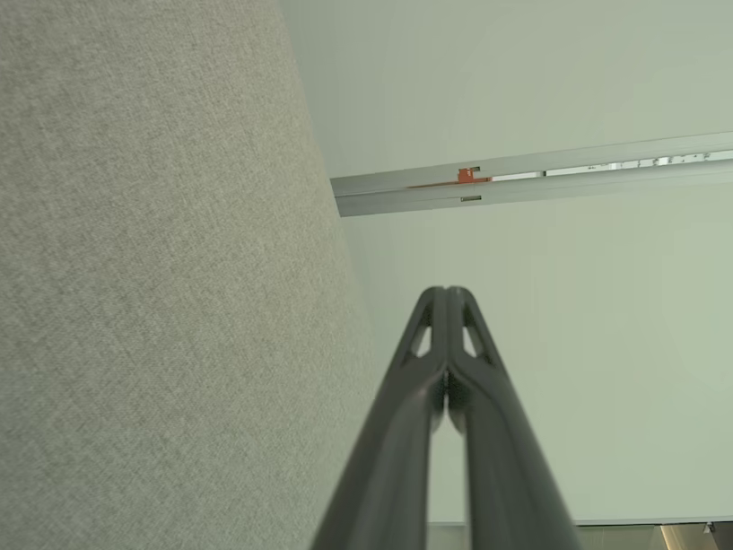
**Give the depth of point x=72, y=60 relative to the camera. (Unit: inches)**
about 6.9 inches

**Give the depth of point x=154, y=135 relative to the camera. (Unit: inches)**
about 8.4 inches

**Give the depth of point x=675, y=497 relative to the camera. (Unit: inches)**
about 39.1 inches

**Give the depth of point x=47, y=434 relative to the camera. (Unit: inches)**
about 6.2 inches

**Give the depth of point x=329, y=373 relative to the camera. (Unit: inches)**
about 14.5 inches

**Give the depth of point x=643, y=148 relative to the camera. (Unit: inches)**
about 24.4 inches

